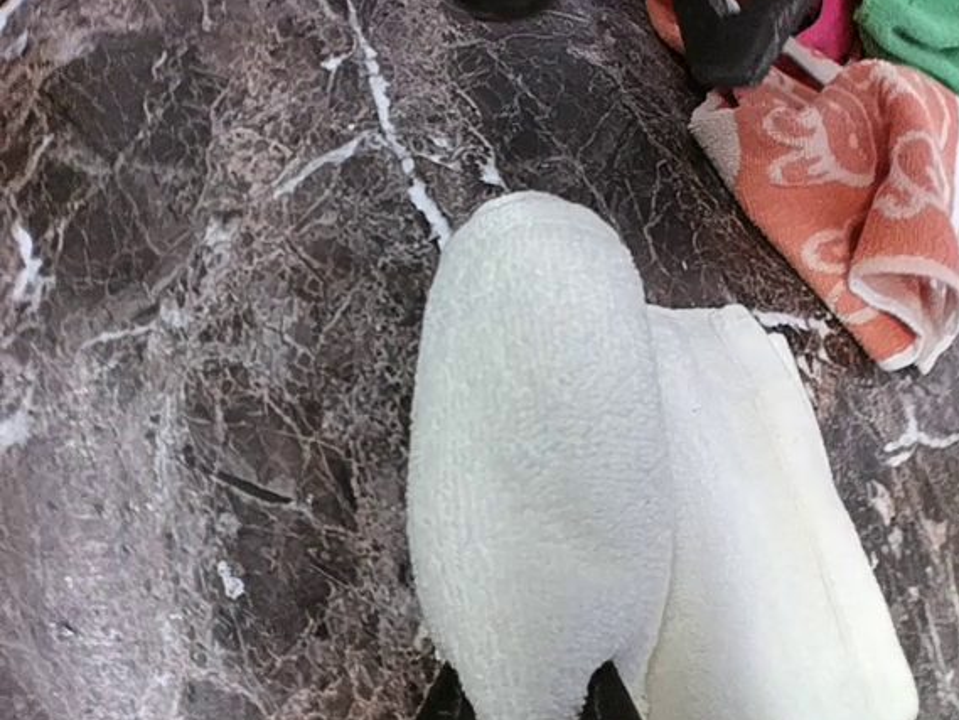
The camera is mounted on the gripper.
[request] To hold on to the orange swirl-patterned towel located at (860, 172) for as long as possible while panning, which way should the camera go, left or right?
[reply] right
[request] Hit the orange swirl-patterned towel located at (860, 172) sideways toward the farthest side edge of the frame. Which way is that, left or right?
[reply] left
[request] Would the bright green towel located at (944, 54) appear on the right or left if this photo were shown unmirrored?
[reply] right
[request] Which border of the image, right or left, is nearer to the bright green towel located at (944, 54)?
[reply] right
